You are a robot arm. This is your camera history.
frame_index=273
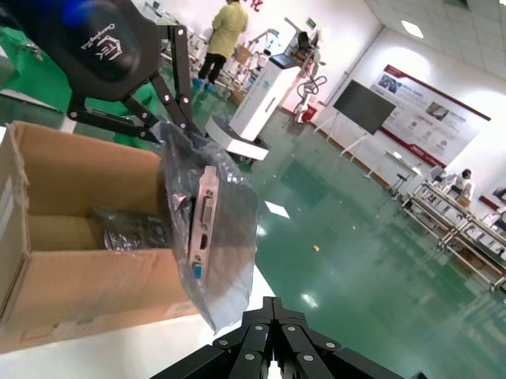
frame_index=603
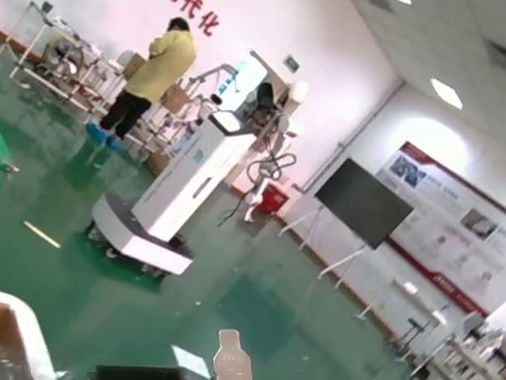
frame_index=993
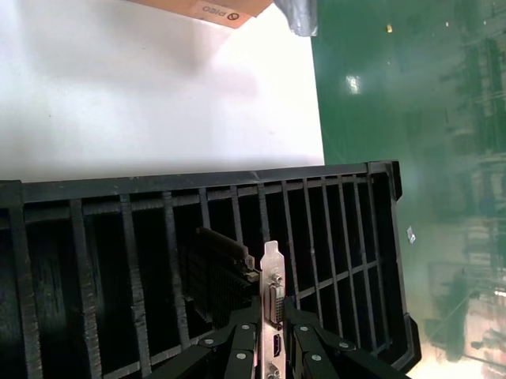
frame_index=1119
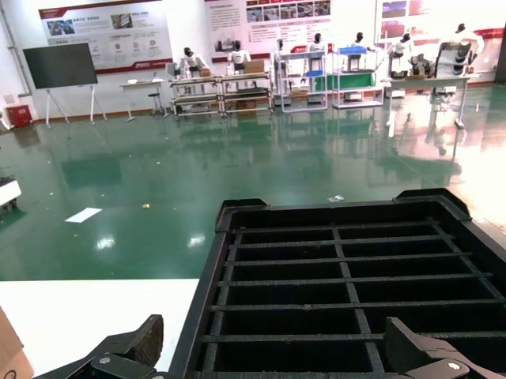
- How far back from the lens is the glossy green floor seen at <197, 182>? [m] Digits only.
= 3.05
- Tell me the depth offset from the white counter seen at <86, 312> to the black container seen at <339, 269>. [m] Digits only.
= -0.15
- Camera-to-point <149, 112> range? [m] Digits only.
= 6.65
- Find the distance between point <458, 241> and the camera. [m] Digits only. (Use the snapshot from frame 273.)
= 5.32
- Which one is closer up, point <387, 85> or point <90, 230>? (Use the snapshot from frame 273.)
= point <90, 230>
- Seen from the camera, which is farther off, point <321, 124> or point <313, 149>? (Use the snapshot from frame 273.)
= point <321, 124>
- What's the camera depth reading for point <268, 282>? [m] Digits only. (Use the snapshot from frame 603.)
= 5.25
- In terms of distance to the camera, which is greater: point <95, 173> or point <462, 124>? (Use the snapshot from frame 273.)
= point <462, 124>
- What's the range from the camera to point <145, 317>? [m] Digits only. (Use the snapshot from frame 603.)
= 2.91
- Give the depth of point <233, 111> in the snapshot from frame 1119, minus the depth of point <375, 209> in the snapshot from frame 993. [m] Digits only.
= 5.56
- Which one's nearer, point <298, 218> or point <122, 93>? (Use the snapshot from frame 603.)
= point <122, 93>
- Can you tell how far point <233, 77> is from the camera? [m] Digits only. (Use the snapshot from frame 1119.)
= 5.68
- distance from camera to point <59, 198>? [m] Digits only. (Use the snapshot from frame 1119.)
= 2.96
